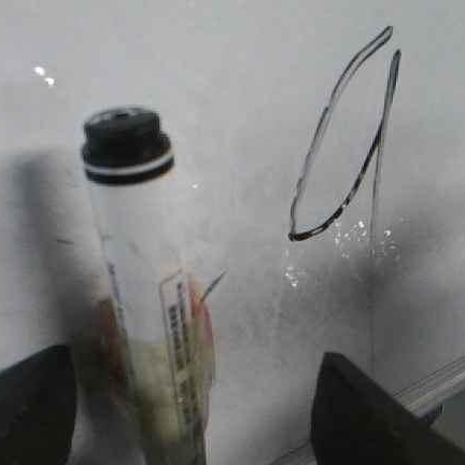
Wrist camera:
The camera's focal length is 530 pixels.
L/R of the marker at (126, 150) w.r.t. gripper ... left
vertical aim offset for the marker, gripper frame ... 5.4 cm up
